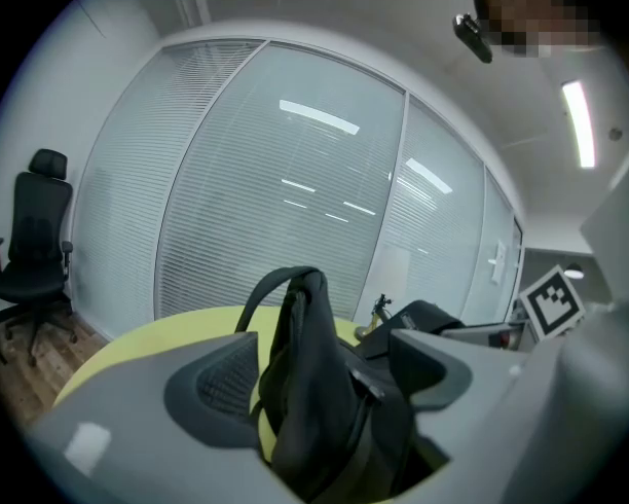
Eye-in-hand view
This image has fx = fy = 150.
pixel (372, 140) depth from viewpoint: 74.8 cm.
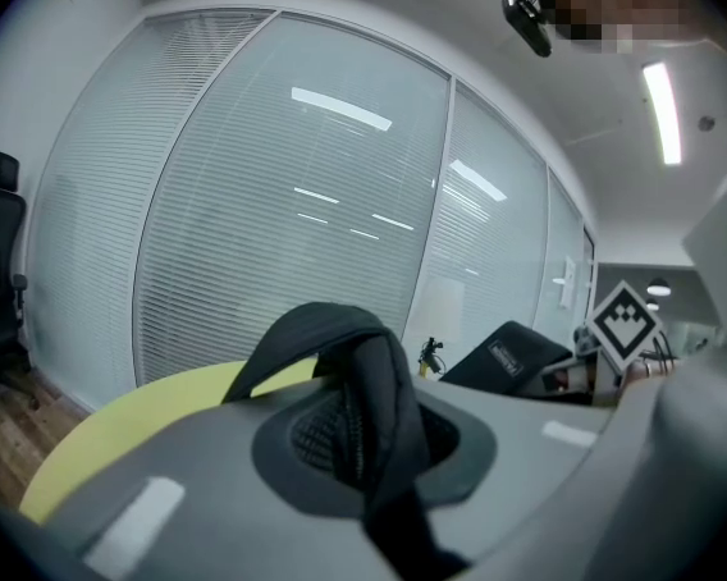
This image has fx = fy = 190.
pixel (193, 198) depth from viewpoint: 49.1 cm.
